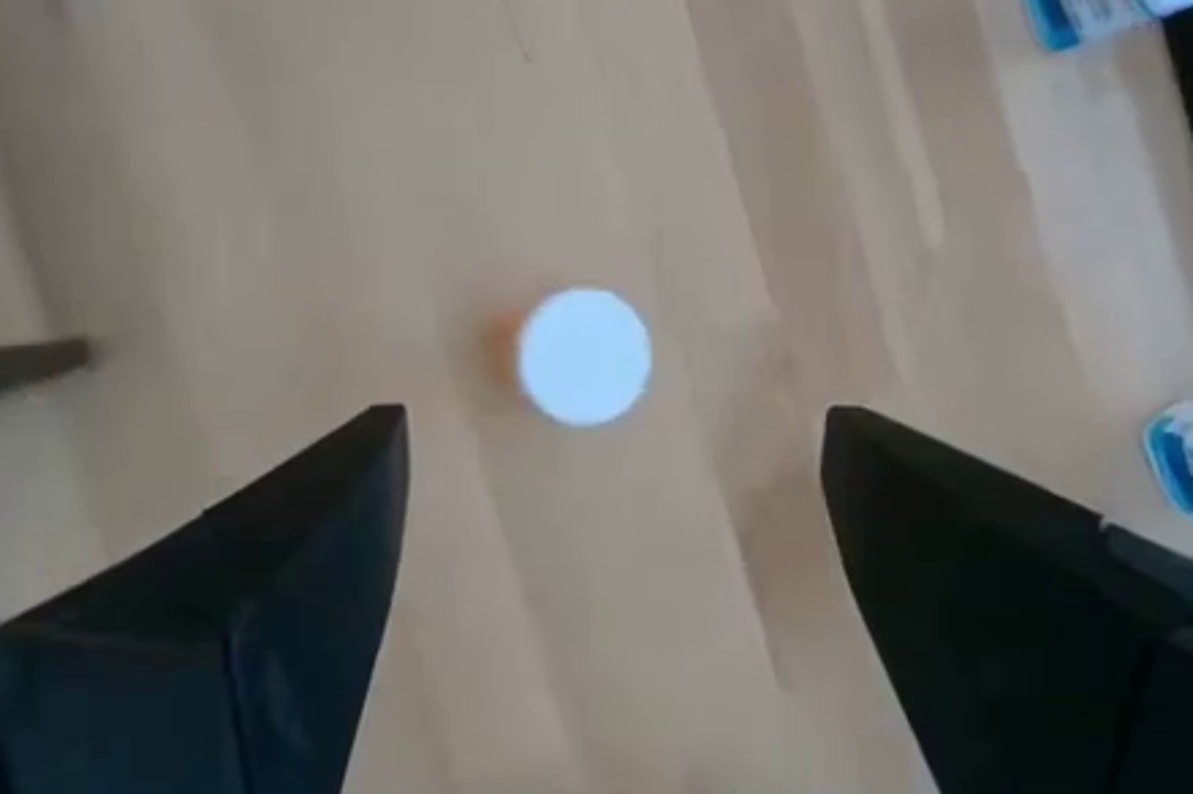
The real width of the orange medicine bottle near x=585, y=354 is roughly 45 mm.
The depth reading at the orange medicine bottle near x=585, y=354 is 289 mm.
